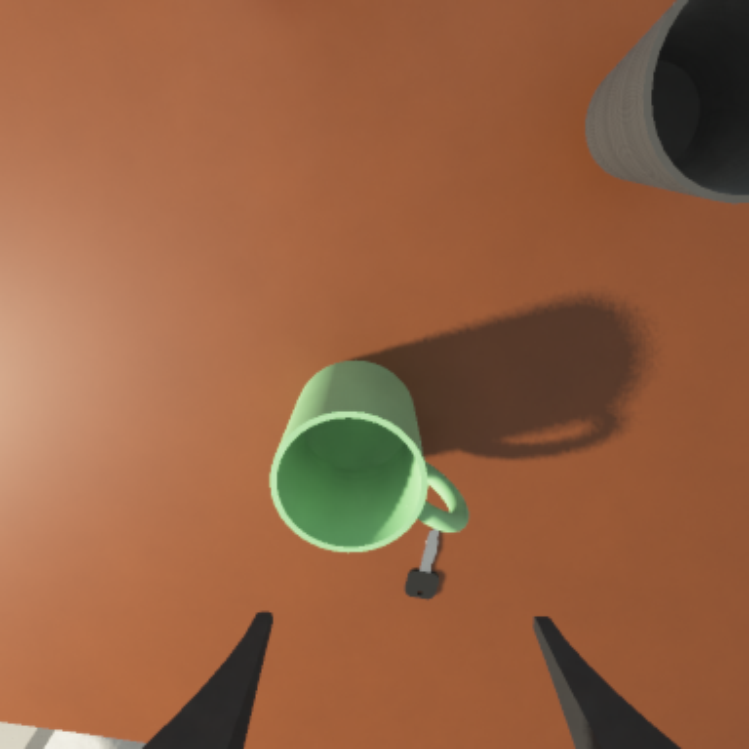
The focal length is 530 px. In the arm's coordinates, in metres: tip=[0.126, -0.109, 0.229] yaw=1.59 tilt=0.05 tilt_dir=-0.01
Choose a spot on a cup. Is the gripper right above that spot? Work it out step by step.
Cup: at (736, 98)
Going straight down, the gripper lands at: (389, 414)
Gap right in the image: about 0.156 m
Gap up in the image: about 0.168 m
Image right, in the arm's axes = (cos(yaw), sin(yaw)) = (cos(1.59), sin(1.59)) = (-0.019, 1.000)
Image up, in the arm's axes = (-sin(yaw), cos(yaw)) = (-1.000, -0.019)
Move = gap right * image right + gap up * image up = 0.156 * (-0.019, 1.000) + 0.168 * (-1.000, -0.019) = (-0.171, 0.153) m
Goal = tip + move = (0.126, -0.109) + (-0.171, 0.153) = (-0.045, 0.044) m
Distance to move = sqrt((-0.171)^2 + 0.153^2) = 0.229 m
Lined up (within 0.02 m)? 0.229 >= 0.02, so no
